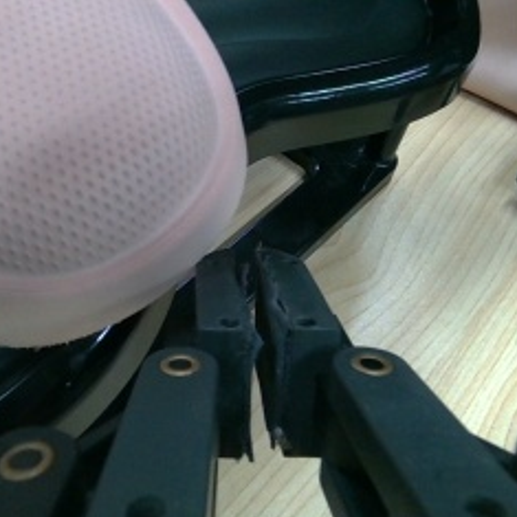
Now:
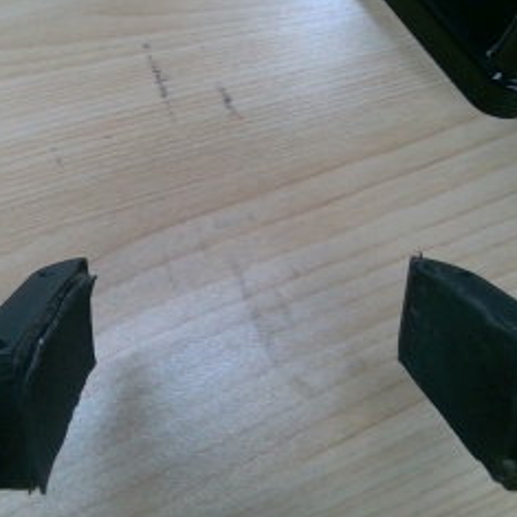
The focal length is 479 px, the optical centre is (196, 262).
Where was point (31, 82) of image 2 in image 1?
out of view
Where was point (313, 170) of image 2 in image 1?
out of view
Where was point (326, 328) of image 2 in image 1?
out of view
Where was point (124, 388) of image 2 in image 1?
out of view
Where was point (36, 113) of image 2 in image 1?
out of view
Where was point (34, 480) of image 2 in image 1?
on the gripper
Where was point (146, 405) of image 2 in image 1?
out of view
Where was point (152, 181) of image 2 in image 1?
out of view
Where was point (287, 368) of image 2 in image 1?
out of view
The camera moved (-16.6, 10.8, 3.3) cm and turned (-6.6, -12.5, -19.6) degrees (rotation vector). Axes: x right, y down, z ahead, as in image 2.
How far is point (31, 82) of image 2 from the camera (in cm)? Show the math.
Same point in image 1: out of view, so can't triangulate
Estimated depth ≈ 17.8 cm
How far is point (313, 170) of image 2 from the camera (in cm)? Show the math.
Same point in image 1: out of view, so can't triangulate
Estimated depth ≈ 15.9 cm
